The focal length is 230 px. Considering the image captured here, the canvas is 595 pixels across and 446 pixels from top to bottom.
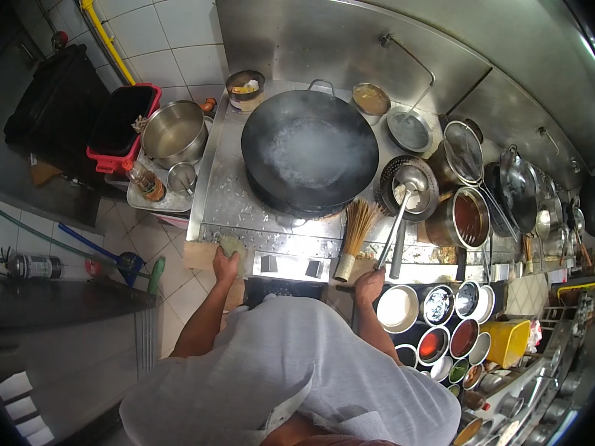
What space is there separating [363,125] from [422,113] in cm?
54.4

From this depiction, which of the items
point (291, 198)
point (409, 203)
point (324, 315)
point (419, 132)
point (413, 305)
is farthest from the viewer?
point (419, 132)

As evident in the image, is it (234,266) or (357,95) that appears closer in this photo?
(234,266)

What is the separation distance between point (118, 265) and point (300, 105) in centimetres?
156.9

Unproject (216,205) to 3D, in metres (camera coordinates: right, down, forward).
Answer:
(-0.291, -0.060, 0.789)

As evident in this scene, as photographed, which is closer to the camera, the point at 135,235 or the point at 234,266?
the point at 234,266

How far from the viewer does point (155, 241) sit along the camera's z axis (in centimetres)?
136.0

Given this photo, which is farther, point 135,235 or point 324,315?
point 135,235

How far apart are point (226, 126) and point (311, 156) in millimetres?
394

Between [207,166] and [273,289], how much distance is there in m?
0.888

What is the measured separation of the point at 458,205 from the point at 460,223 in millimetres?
303

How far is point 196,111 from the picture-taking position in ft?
2.651

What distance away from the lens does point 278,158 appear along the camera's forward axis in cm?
73.6

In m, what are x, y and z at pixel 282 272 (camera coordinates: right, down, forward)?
(-0.047, 0.161, 0.724)

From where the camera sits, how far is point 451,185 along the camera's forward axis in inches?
29.65

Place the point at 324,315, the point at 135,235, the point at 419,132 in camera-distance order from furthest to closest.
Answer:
the point at 135,235, the point at 419,132, the point at 324,315

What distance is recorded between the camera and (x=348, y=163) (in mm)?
726

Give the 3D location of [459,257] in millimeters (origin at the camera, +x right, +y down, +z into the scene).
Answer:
(700, 157, 802)

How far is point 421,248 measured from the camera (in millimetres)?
834

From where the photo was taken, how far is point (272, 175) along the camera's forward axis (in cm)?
68.0

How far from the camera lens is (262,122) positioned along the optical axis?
27.12 inches

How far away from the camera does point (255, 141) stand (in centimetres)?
66.7

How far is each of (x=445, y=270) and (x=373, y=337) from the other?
1226 mm
